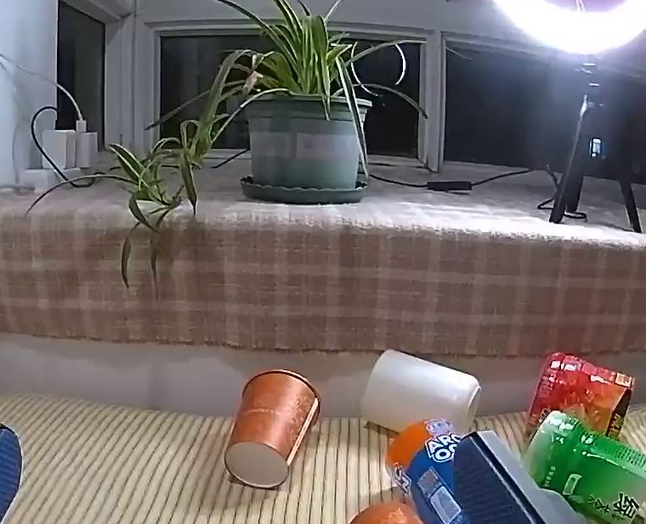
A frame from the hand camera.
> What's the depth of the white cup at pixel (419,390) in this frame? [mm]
Looks like 451 mm.
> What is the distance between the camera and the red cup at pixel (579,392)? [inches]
17.2 in or so.
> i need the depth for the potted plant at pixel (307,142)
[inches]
The camera is 22.0 in from the potted plant at pixel (307,142).
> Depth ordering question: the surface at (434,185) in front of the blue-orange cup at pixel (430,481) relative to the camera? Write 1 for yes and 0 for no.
0
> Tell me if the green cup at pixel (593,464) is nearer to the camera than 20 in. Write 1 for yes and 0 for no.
1
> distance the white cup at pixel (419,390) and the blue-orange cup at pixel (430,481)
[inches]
4.7 in or so.
